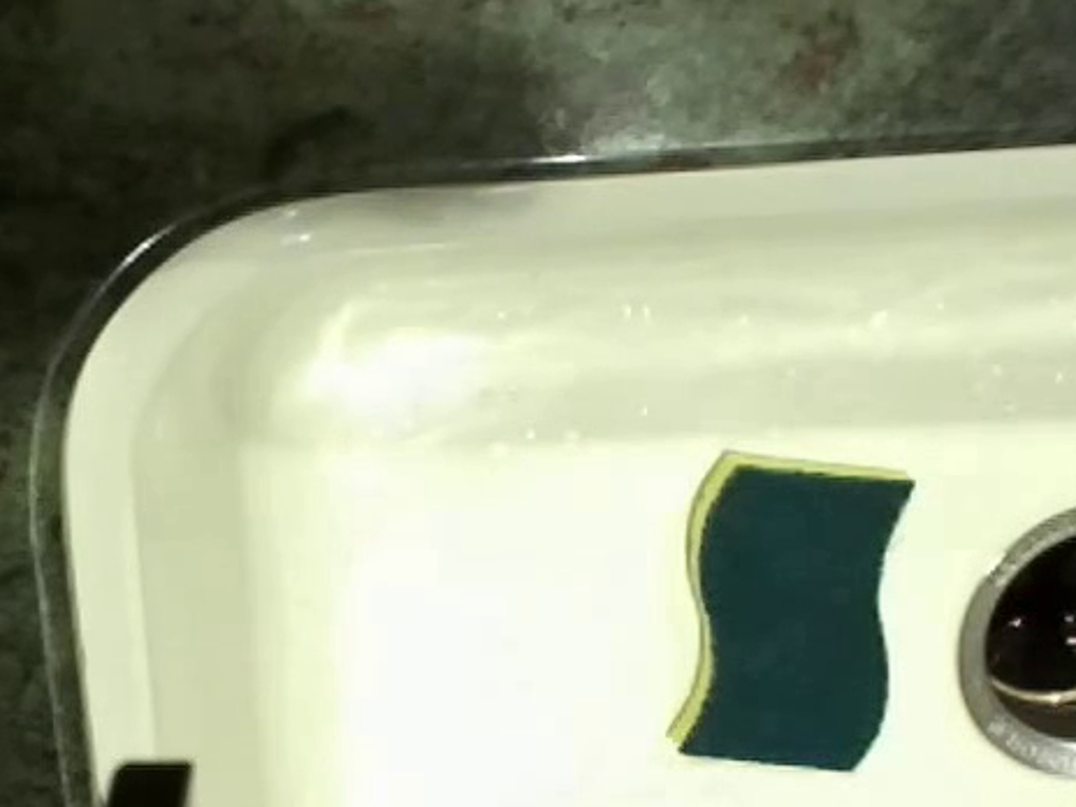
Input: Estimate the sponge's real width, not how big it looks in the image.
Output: 7 cm
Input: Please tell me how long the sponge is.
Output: 12 cm
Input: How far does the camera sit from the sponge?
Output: 63 cm
